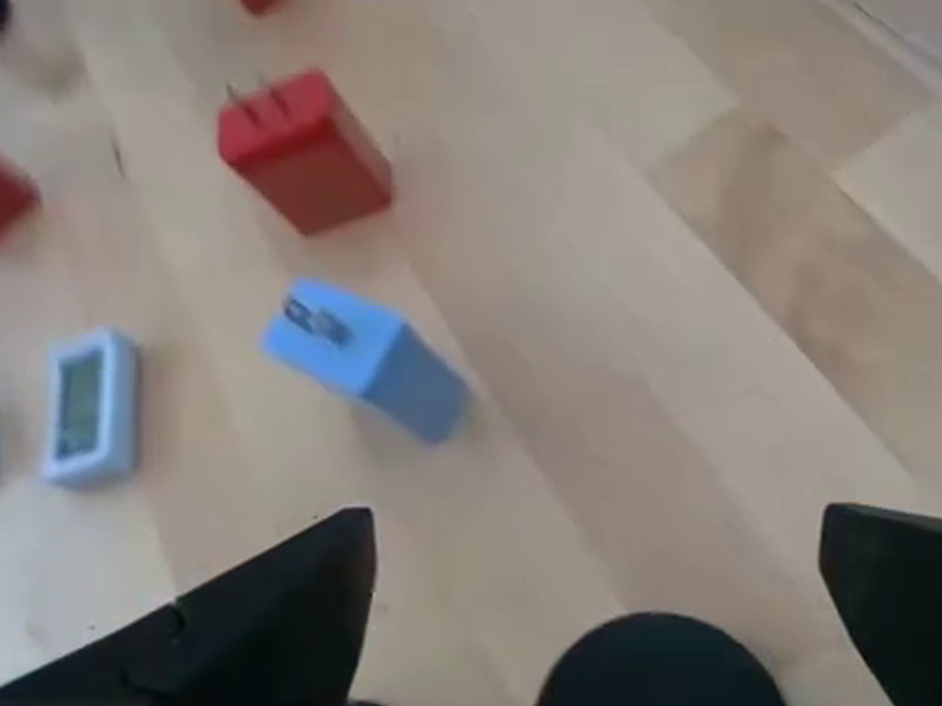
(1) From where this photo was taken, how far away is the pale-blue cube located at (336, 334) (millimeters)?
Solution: Approximately 230 mm
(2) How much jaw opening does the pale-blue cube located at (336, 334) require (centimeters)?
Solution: Approximately 3.0 cm
